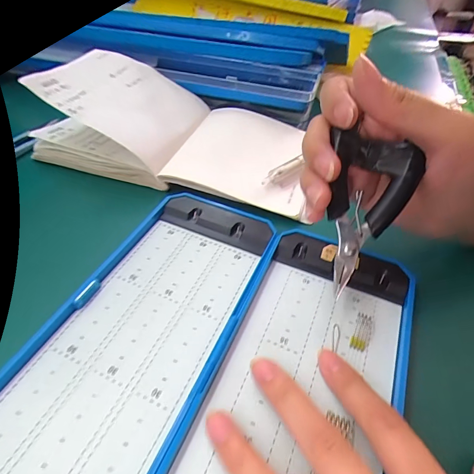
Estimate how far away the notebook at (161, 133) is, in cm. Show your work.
Edge pixels: (19, 83), (300, 152)
True span across the line of sight ≈ 25.9 cm
Span in pixels = √((300 - 19)² + (152 - 83)²) = 289 px
Focal length ≈ 330 px
Distance from the camera = focal length × true span / span in pixels = 330 × 25.9 / 289 = 29.6 cm
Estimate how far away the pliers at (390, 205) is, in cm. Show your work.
Edge pixels: (344, 129), (337, 299)
True span across the line of sight ≈ 9.2 cm
Span in pixels = √((344 - 337)² + (299 - 129)²) = 170 px
Distance from the camera = focal length × true span / span in pixels = 330 × 9.2 / 170 = 17.9 cm
